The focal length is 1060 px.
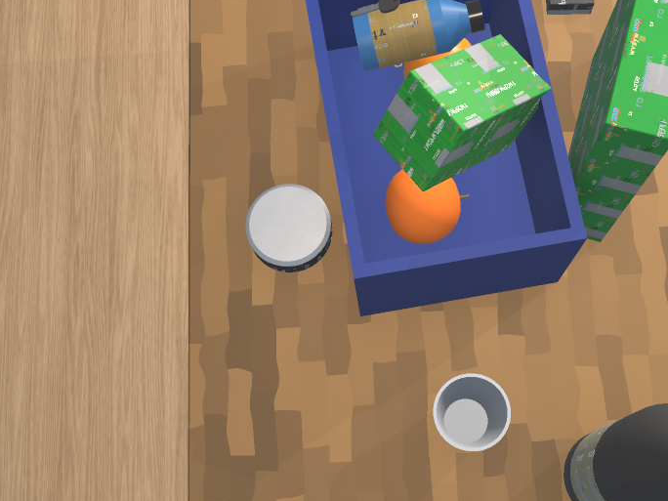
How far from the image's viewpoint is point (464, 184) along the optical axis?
108.3 cm

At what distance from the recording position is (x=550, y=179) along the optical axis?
0.946 metres

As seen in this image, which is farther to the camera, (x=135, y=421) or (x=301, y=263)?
(x=135, y=421)

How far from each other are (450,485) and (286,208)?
0.313 meters

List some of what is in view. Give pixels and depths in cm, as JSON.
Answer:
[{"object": "box", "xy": [638, 81], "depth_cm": 79.1}, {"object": "bottle", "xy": [649, 468], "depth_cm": 74.7}]

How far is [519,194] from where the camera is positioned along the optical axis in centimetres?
107.7

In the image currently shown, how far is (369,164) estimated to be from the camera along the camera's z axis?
3.590ft

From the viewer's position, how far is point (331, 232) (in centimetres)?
106.5

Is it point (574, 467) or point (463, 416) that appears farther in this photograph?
point (463, 416)

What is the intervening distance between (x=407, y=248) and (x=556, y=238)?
210 mm

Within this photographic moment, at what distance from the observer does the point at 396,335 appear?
105.2 cm

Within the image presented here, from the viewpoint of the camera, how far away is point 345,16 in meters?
1.058

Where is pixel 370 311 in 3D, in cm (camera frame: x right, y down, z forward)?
(3.6, 5.9, 103.9)

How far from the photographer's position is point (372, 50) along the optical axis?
3.274 feet

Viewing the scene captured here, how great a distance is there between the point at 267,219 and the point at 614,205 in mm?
335

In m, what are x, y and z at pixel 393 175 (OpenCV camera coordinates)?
(0.061, -0.077, 1.090)

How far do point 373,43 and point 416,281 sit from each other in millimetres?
231
